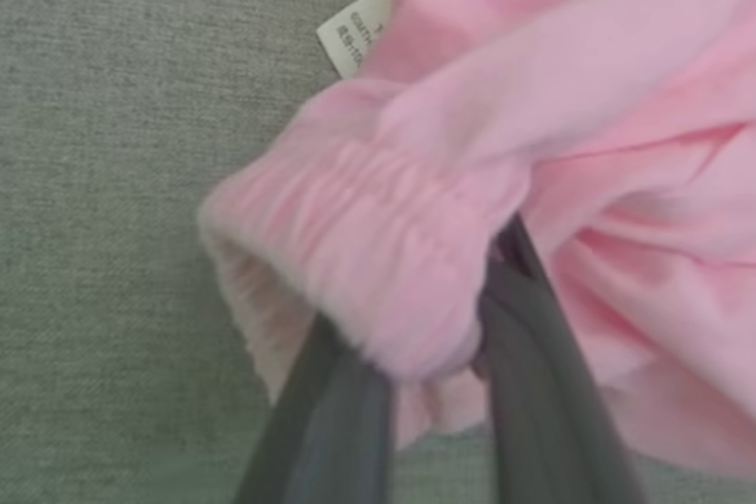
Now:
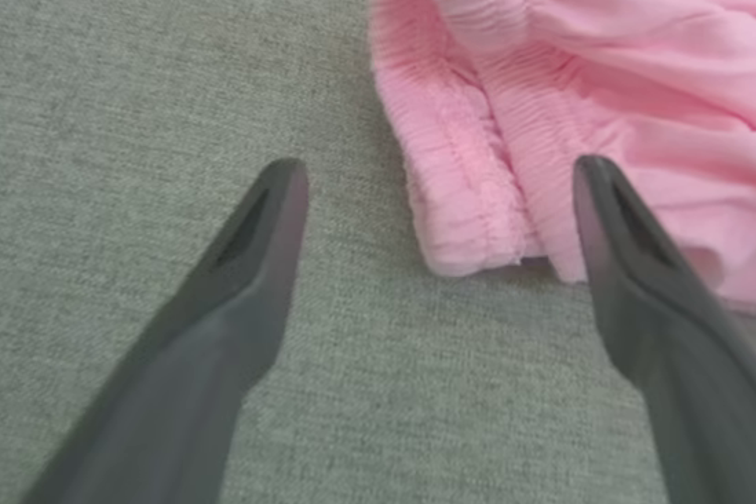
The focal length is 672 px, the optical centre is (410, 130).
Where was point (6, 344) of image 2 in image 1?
out of view
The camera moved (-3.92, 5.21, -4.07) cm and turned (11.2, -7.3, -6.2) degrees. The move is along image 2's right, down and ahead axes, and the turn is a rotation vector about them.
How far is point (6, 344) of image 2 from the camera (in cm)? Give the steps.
In image 1: out of view, so can't triangulate
Estimated depth ≈ 12.4 cm
